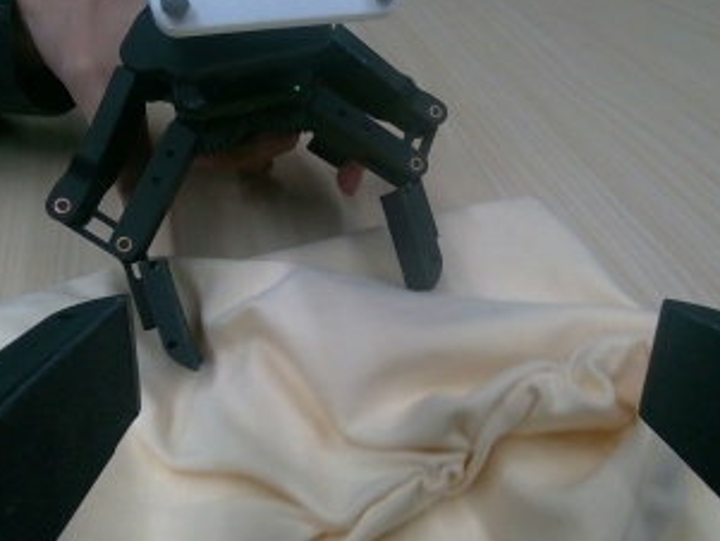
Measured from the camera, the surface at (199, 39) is 169 millimeters away.
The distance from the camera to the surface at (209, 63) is 168 millimeters.
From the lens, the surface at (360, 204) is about 253 millimeters away.
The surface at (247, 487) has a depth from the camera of 154 millimeters.
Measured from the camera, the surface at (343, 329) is 173 millimeters away.
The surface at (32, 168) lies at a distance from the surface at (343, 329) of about 213 millimeters.
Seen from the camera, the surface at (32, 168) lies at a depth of 274 millimeters.
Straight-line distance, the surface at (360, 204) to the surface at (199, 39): 109 millimeters.
